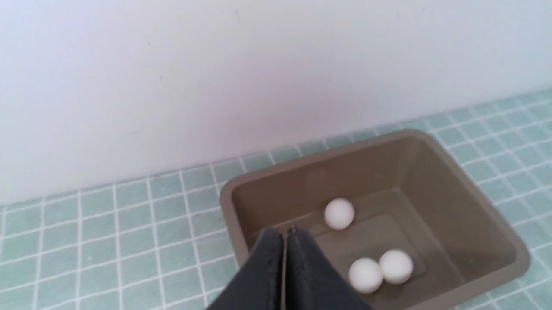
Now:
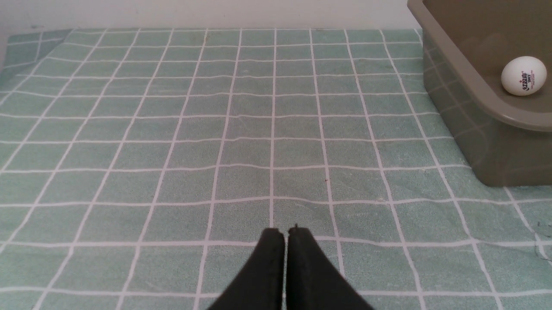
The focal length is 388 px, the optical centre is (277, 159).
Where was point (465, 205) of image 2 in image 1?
out of view
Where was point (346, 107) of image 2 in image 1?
[188, 284]
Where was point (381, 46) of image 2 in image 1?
[214, 190]
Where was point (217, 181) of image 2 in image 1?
out of view
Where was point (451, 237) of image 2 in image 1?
out of view
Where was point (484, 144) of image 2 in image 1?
out of view
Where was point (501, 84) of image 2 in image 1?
hidden
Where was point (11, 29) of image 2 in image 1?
out of view
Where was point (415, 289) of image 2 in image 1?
out of view
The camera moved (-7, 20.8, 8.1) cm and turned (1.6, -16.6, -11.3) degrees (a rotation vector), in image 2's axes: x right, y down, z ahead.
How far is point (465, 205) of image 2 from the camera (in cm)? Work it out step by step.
Same point in image 1: out of view, so can't triangulate
Depth by eye ≈ 30.1 cm
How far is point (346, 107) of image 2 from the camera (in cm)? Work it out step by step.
Same point in image 1: (188, 284)
Lens distortion: small
With the camera's turn undone = (188, 284) rotated by (-1.6, 16.6, 11.3) degrees = (278, 283)
Shift in y = 283 − 107 = 176 px
Pixels from centre = 283 − 159 = 124 px
Depth = (focal length × move down − pixels from centre × move ahead) ÷ shift = (388 × 20.8 − 124 × 8.1) ÷ 176 = (8070.4 − 1004.4) ÷ 176 = 7066 ÷ 176 = 40.1 cm
